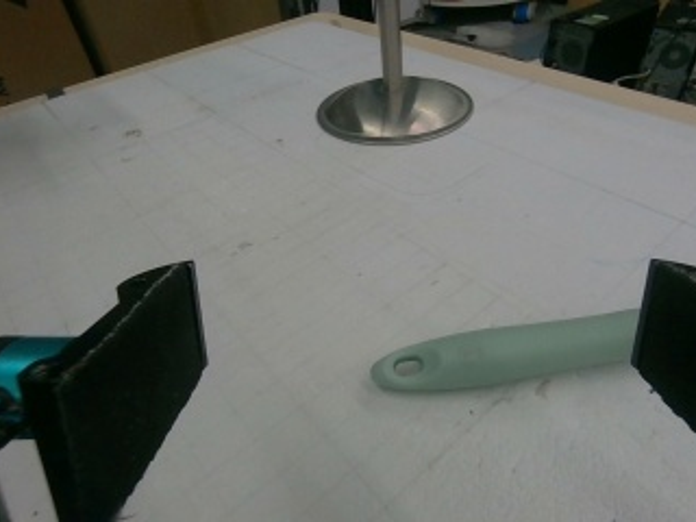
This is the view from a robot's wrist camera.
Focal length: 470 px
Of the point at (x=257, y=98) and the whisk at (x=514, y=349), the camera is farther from the point at (x=257, y=98).
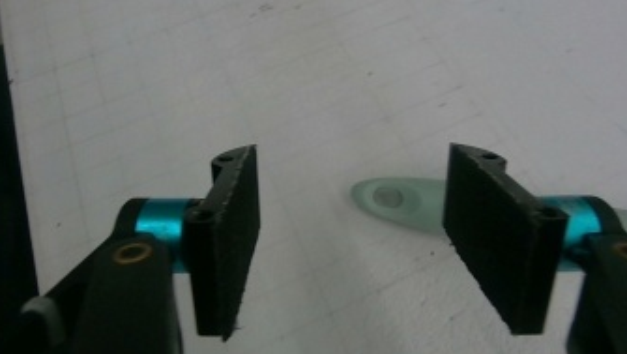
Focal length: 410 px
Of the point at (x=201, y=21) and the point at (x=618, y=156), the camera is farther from the point at (x=201, y=21).
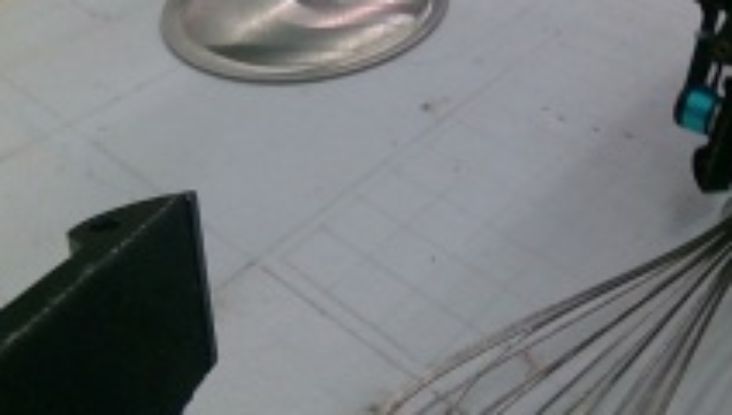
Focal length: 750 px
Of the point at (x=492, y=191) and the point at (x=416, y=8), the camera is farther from the point at (x=416, y=8).
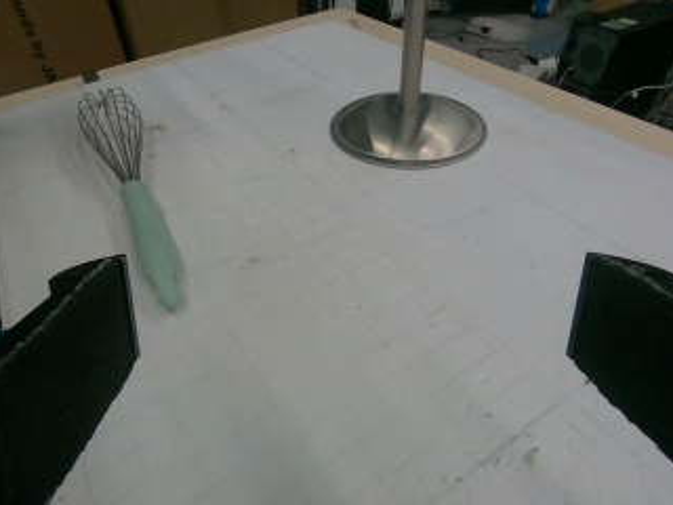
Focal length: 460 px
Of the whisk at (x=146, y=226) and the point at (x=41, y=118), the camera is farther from the point at (x=41, y=118).
